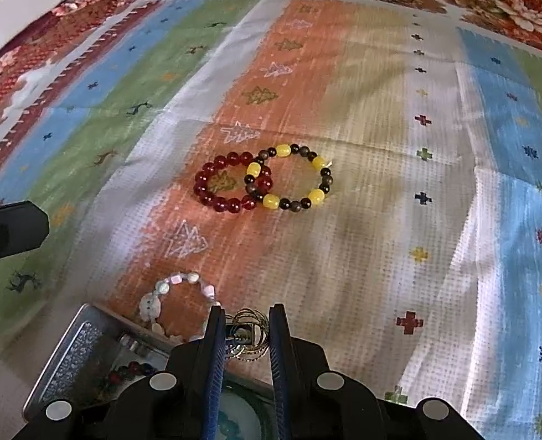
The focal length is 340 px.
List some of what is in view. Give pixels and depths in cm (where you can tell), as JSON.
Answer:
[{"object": "red bead bracelet", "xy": [235, 188]}, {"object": "yellow-and-dark bead bracelet", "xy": [293, 179]}, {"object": "metal tin", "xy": [88, 356], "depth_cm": 18.9}, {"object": "pale pink-and-white bead bracelet", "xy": [176, 298]}]

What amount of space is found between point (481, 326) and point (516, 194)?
15.1 centimetres

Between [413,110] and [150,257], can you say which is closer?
[150,257]

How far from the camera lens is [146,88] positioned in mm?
418

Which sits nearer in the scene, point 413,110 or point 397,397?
point 397,397

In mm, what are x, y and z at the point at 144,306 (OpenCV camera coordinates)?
(-99, 68, 248)

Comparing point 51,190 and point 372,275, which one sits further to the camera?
point 51,190

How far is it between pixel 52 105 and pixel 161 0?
1.287ft

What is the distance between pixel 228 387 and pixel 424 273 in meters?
0.171

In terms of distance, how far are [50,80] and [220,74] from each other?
34.4 centimetres

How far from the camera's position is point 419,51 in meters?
0.434

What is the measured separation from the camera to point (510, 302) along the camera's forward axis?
0.226 metres

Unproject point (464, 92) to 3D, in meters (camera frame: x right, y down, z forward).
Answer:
(0.256, -0.170, 0.375)

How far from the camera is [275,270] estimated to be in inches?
10.30

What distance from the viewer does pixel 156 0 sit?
64.1 cm

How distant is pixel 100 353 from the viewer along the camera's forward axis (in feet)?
0.662

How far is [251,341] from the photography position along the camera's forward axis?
11.5 cm

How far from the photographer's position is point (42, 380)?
0.499ft
